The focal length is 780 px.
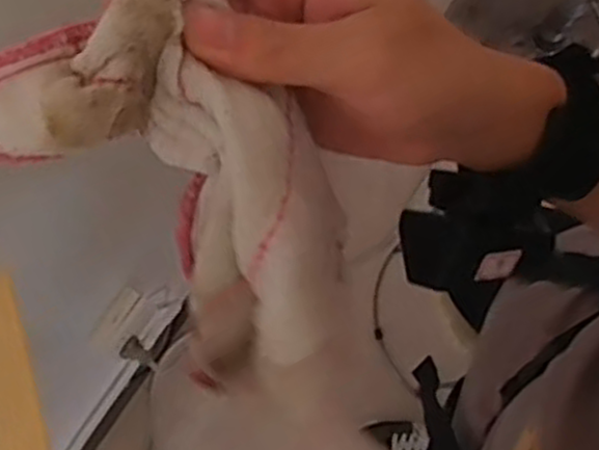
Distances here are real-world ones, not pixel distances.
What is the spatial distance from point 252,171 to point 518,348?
37.8 centimetres

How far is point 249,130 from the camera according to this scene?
22.1cm

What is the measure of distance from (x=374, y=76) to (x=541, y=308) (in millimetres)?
369

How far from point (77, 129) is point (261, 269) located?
0.221 ft

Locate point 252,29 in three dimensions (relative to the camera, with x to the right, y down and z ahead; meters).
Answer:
(-0.013, -0.055, 0.220)

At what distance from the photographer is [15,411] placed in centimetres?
21.3

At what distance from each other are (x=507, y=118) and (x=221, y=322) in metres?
0.118

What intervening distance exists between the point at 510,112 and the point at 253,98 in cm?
9.0

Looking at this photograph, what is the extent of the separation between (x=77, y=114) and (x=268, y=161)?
0.178ft

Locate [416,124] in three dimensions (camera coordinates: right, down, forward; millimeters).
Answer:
(37, -32, 242)

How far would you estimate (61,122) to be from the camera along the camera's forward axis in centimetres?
20.1

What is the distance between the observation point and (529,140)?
0.274 meters

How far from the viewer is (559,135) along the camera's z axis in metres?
0.286

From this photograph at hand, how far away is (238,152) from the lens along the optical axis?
8.68 inches

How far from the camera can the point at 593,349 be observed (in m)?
0.403

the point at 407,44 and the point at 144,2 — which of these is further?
the point at 407,44

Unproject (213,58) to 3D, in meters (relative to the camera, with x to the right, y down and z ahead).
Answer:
(-0.024, -0.047, 0.218)

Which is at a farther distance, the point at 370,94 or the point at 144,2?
the point at 370,94

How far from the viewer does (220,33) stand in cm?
21.8

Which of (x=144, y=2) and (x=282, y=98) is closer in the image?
(x=144, y=2)

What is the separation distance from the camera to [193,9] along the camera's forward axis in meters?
0.215
